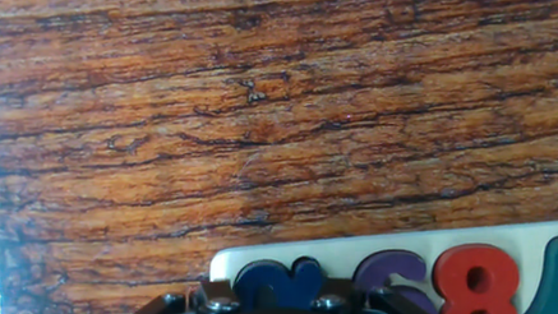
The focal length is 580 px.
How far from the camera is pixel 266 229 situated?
278 millimetres

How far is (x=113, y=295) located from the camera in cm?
28.1

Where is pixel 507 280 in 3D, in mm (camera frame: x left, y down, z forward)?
(-102, 55, 261)

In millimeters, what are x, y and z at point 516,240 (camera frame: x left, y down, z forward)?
(-110, 38, 268)

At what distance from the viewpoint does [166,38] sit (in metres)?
0.273

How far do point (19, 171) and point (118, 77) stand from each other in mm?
65

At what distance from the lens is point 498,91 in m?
0.272

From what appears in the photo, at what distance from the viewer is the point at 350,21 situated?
27.1 centimetres

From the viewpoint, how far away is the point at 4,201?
0.279 meters

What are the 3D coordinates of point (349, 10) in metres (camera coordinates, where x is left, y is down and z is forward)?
(-0.033, -0.070, 0.271)

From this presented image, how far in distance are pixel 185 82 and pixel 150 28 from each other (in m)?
0.030

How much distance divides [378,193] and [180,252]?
9.9cm

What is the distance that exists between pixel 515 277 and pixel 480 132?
0.222 ft

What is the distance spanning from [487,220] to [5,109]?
0.235m

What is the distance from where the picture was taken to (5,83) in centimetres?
27.5

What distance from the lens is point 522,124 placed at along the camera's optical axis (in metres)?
0.273

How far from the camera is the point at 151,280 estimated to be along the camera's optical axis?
0.920 ft

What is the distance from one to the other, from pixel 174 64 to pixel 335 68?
0.077 meters
